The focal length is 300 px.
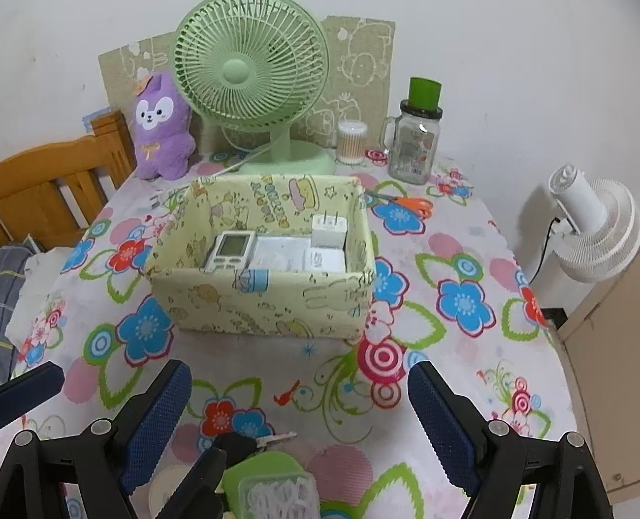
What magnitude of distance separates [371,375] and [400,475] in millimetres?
102

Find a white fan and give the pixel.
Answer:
[597,236]

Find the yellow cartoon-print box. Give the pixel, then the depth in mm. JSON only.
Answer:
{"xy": [262, 305], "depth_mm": 250}

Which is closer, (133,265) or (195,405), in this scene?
(195,405)

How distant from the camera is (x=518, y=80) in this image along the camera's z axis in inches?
18.64

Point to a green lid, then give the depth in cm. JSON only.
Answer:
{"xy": [424, 94], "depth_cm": 40.7}

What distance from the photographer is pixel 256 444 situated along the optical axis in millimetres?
220

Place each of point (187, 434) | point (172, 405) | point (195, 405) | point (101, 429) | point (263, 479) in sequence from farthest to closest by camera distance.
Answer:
point (195, 405), point (187, 434), point (263, 479), point (172, 405), point (101, 429)

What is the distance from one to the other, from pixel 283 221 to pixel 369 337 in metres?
0.172

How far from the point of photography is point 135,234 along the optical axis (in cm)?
41.5

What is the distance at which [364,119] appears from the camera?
0.574 meters

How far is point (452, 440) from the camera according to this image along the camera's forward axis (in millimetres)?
71

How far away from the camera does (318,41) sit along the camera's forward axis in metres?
0.295

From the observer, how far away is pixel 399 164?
49.9cm

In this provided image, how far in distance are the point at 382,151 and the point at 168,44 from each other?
49.8 cm

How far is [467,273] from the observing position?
368mm

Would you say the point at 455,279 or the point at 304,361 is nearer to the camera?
the point at 304,361

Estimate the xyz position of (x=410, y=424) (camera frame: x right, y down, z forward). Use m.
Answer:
(0.085, 0.147, 0.236)

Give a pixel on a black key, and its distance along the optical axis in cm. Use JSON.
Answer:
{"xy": [235, 445], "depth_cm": 21.7}

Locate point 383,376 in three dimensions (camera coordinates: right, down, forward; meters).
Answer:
(0.062, 0.111, 0.271)

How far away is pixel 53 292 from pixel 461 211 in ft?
2.182

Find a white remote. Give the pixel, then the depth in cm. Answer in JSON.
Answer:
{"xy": [228, 246], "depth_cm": 35.4}
